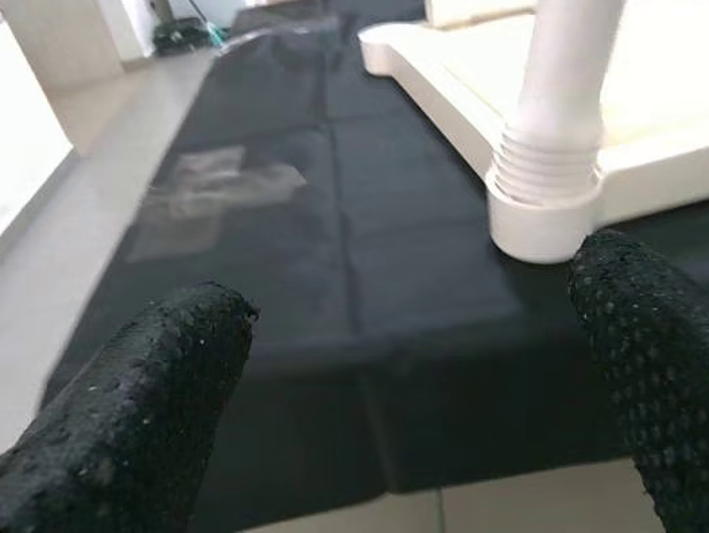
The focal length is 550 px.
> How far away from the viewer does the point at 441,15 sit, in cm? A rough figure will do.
51 cm.
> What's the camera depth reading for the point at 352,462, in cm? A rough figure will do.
29 cm.
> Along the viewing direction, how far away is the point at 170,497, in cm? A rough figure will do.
7 cm.
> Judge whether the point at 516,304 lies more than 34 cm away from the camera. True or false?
False.
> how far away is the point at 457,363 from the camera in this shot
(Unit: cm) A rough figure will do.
26 cm.
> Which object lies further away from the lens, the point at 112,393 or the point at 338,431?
The point at 338,431.
